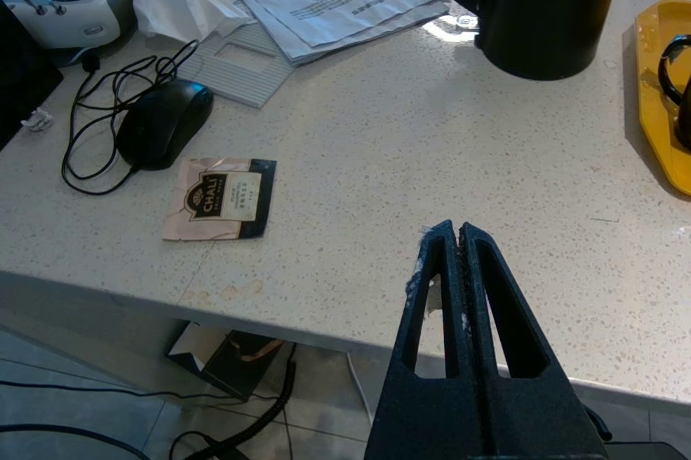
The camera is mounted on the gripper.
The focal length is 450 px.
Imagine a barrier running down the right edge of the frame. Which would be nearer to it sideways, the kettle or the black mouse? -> The kettle.
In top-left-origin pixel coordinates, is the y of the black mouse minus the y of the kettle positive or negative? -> Positive.
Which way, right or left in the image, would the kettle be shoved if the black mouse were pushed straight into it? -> Right.
